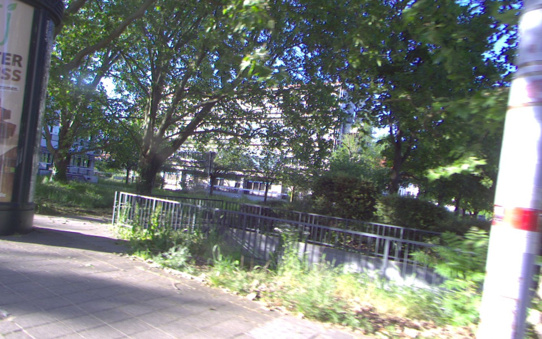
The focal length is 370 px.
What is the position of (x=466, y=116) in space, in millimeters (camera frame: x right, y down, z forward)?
(2524, -652, 5030)

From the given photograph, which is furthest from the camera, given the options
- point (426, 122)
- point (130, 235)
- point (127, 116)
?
point (127, 116)

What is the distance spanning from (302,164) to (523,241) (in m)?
23.5

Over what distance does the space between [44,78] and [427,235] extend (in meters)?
9.92

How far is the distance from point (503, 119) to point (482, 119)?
36.1 inches

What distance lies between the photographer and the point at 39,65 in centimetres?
652

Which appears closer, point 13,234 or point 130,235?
point 13,234

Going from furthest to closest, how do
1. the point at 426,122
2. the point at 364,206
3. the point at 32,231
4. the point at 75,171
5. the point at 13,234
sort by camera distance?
1. the point at 75,171
2. the point at 364,206
3. the point at 426,122
4. the point at 32,231
5. the point at 13,234

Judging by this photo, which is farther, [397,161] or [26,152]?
[397,161]

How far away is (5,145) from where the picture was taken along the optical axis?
19.8 ft

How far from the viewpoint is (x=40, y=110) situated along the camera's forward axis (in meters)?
6.71

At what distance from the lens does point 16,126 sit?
619 cm

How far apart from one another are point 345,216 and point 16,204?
913 cm

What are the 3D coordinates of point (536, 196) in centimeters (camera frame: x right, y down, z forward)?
(184, 19, 271)

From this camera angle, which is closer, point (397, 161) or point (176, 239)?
point (176, 239)

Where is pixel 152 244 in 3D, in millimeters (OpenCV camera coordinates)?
(-2395, 1466, 7179)

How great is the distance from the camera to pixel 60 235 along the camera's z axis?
23.0ft

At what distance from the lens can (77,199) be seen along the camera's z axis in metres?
15.6

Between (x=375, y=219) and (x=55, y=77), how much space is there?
9728 millimetres

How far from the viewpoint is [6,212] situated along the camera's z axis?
6.03m

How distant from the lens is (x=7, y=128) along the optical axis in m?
6.06

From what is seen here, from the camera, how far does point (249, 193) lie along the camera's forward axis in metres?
59.3

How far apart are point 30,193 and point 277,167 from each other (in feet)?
86.4
